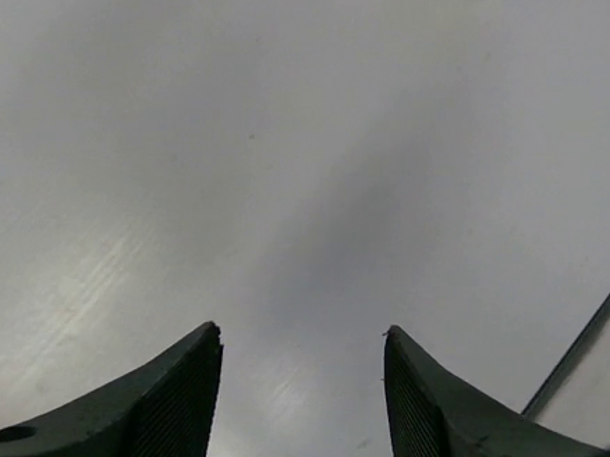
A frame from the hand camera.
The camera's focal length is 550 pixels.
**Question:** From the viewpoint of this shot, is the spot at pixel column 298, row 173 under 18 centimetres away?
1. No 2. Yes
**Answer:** 1

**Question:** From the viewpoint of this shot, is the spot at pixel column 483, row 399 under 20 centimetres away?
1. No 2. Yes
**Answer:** 2

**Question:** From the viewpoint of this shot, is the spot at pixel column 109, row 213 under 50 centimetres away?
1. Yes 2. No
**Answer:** 1

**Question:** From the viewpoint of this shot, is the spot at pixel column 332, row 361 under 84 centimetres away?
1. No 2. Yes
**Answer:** 2

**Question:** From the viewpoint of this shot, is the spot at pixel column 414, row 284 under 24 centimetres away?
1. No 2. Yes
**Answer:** 1

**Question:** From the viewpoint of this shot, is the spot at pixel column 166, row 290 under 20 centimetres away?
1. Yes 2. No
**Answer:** 2

